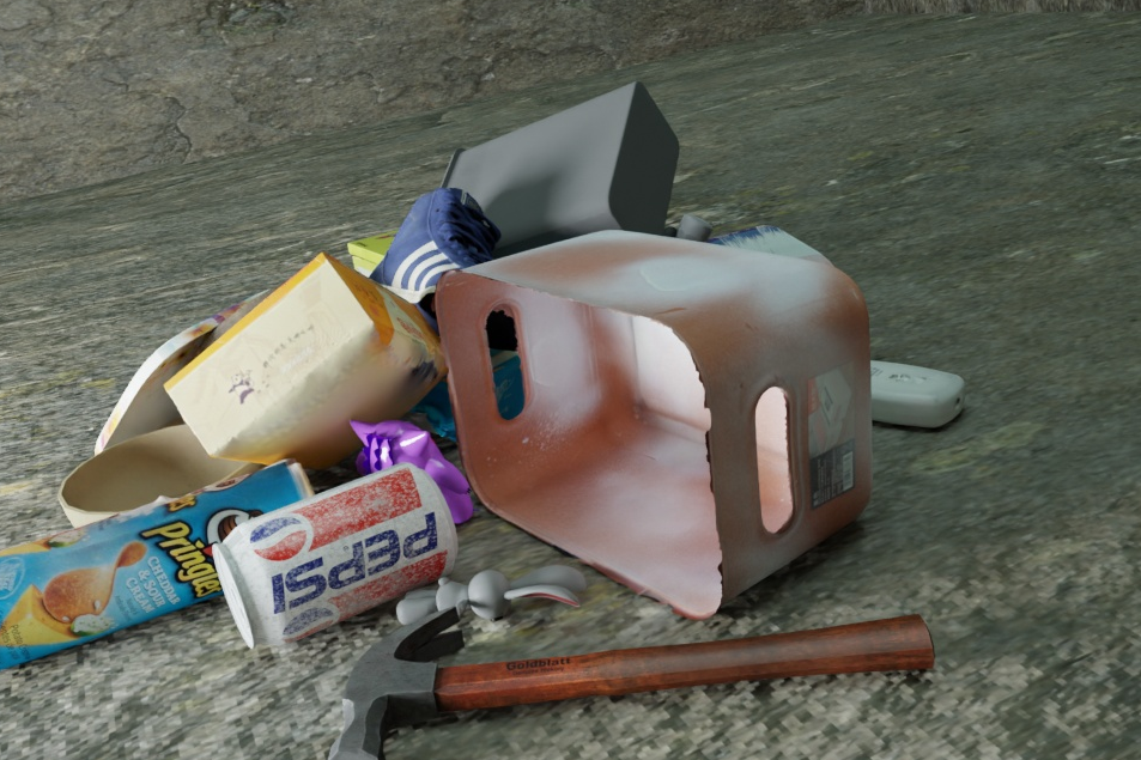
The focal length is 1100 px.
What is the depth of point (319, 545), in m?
0.643
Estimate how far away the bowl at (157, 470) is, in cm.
84.0
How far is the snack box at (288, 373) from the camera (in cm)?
80.3
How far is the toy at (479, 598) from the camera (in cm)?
65.5
